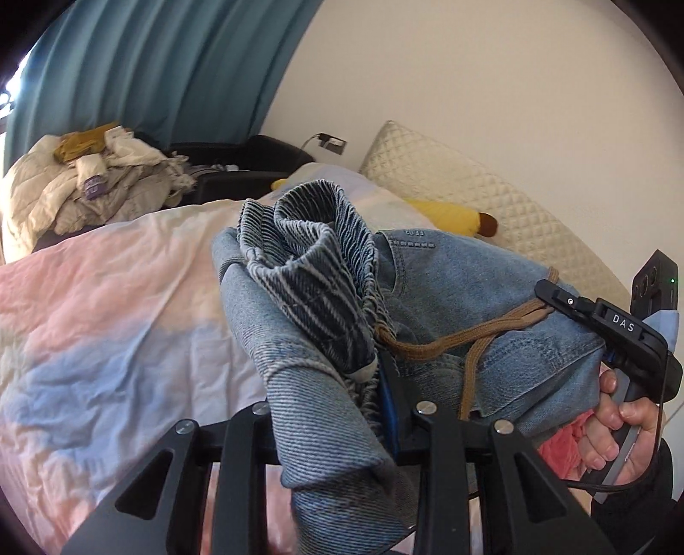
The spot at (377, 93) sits 1.08 m from the camera.
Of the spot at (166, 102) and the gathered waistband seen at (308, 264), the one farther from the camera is the spot at (166, 102).
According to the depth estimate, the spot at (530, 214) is 0.86 m from the camera.
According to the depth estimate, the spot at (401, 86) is 1.00 m from the camera.
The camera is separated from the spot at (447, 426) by 0.07 m.
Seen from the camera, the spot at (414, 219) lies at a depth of 0.74 m.
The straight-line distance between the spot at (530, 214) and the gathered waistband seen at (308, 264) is 1.16 m.
